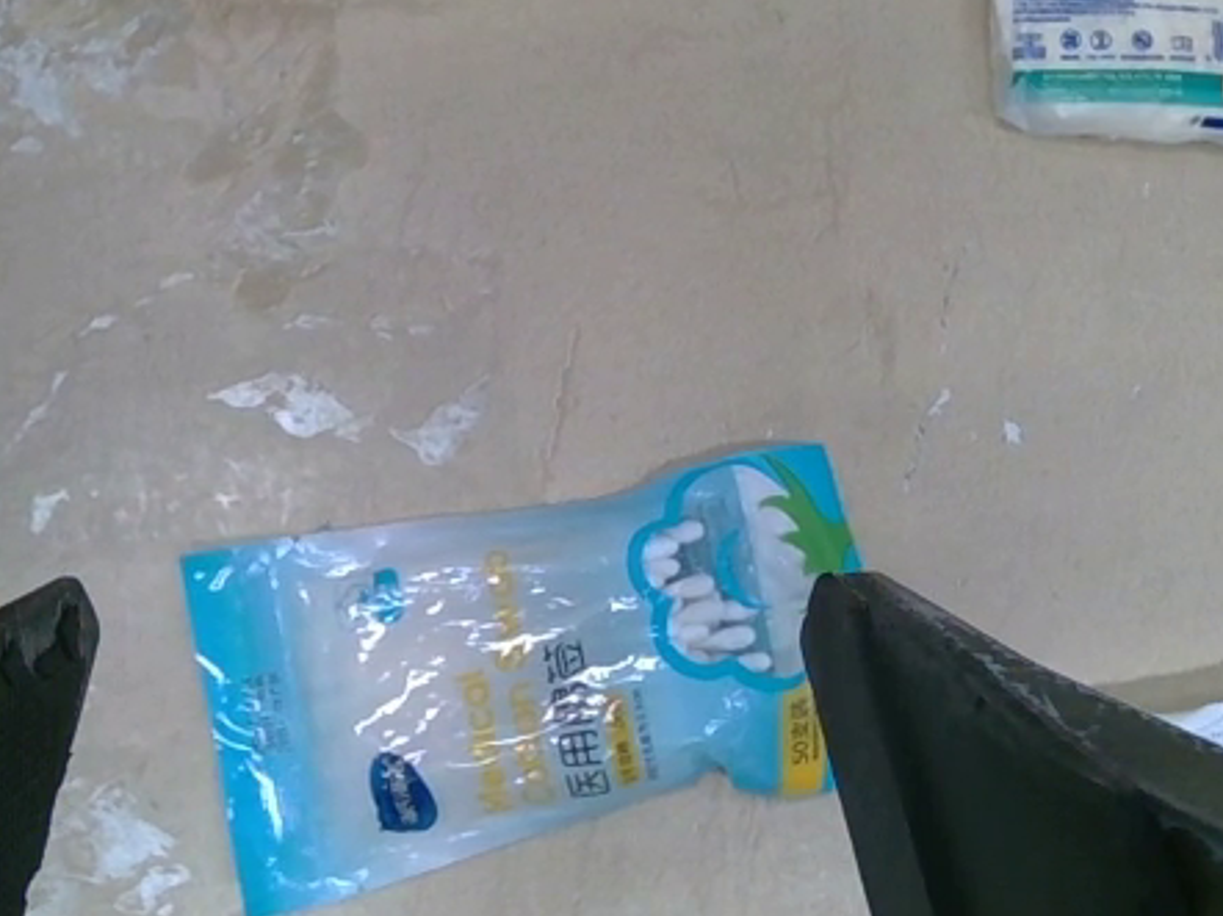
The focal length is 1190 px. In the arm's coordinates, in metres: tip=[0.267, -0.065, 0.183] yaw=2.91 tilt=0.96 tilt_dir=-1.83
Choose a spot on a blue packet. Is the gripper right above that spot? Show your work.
Blue packet: at (488, 673)
Spot straight below the gripper: (475, 578)
Error right in the image ≈ 0.004 m
Error up in the image ≈ -0.024 m
Image right, in the arm's axes = (cos(yaw), sin(yaw)) = (cos(2.91), sin(2.91)) = (-0.973, 0.230)
Image up, in the arm's axes = (-sin(yaw), cos(yaw)) = (-0.230, -0.973)
Move = error right * image right + error up * image up = 0.004 * (-0.973, 0.230) + (-0.024) * (-0.230, -0.973) = (0.002, 0.024) m
Goal = tip + move = (0.267, -0.065) + (0.002, 0.024) = (0.269, -0.041) m
Distance to move = sqrt(0.002^2 + 0.024^2) = 0.024 m
Lined up (within 0.02 m)? 0.024 >= 0.02, so no
